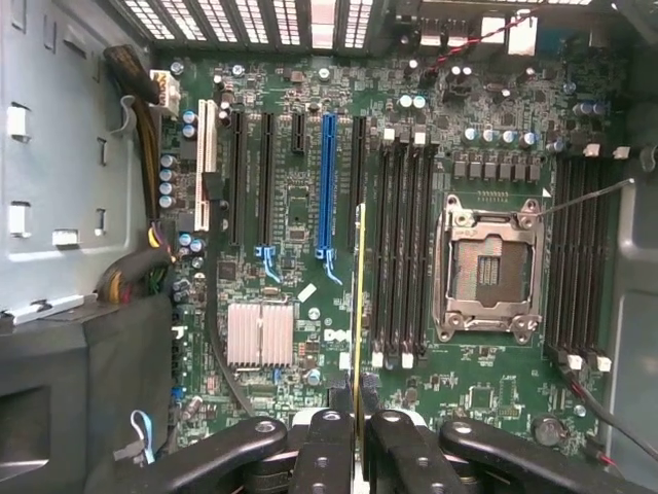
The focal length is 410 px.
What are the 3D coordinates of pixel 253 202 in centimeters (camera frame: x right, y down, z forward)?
(-5.2, -3.5, 28.2)

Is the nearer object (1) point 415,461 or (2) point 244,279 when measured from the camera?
(1) point 415,461

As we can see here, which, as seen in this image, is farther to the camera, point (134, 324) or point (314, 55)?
point (314, 55)

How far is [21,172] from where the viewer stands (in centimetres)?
16.2

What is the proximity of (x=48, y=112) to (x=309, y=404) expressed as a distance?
0.233 meters

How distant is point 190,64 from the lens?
0.906 ft

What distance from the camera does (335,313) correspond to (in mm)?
287

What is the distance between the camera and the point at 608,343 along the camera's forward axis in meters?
0.289

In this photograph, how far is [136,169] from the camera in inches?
10.27

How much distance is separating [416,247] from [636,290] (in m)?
0.150

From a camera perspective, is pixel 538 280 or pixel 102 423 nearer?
pixel 102 423

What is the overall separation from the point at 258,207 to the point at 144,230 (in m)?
0.079

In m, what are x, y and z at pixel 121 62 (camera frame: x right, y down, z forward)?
(-0.107, -0.099, 0.208)

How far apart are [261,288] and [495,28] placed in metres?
0.226

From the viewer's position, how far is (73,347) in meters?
0.164

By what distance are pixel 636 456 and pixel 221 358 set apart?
287 mm

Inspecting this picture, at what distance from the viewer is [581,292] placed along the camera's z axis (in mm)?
283

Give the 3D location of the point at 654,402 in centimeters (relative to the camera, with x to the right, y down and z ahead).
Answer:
(20.6, 9.5, 25.3)

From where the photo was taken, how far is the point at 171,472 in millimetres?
81

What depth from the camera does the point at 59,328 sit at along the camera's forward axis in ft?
0.525

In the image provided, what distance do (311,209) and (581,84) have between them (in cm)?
20.9

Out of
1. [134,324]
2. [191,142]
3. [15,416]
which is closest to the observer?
[15,416]

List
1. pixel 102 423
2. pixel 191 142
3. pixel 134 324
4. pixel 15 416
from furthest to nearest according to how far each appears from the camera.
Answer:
pixel 191 142 → pixel 134 324 → pixel 102 423 → pixel 15 416
